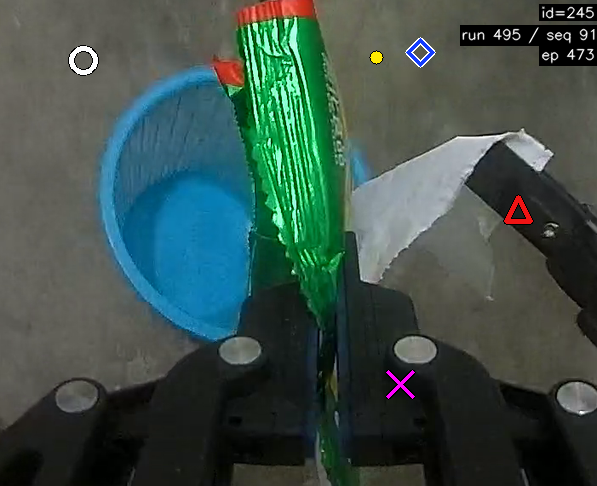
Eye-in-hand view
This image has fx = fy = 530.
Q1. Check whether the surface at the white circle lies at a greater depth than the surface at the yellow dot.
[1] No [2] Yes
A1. 1

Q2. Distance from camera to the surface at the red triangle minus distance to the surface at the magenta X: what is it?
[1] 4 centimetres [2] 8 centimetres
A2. 2

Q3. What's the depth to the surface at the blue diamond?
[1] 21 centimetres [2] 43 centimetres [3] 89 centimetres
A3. 3

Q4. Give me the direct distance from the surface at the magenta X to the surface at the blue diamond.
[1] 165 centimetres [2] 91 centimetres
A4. 2

